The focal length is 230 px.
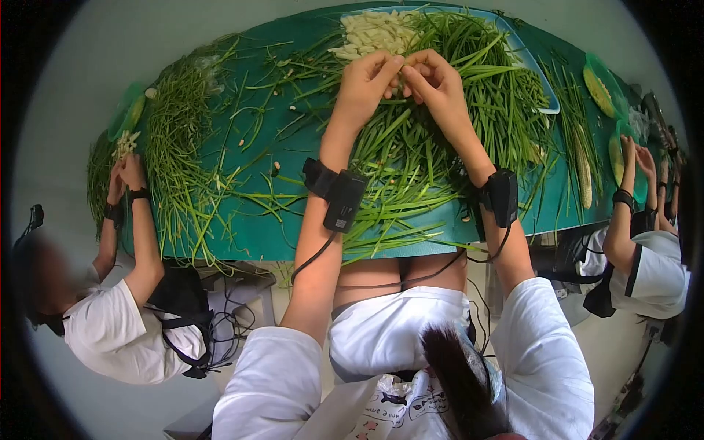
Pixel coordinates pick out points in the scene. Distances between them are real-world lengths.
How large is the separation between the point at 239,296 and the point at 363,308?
0.652 m

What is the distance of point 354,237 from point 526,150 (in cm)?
32.6

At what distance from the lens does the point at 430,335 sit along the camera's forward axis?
10.70 inches

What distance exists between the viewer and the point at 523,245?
10.65 inches

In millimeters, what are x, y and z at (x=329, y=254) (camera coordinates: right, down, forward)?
(-31, 53, 295)

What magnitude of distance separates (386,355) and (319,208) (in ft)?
0.968

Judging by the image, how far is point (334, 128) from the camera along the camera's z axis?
253mm

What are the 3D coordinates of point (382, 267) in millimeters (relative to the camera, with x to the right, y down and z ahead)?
(67, 119, 502)

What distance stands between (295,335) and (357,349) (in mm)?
226

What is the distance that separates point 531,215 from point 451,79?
0.280m

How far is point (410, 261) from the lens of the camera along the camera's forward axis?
53.7 centimetres

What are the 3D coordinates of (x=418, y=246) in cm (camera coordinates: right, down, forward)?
(9.9, 4.9, 33.0)

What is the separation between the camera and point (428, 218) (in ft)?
1.090

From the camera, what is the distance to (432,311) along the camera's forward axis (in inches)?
16.08

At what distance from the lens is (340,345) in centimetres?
40.0

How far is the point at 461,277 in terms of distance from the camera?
0.452 meters

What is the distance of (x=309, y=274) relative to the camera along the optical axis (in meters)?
0.286
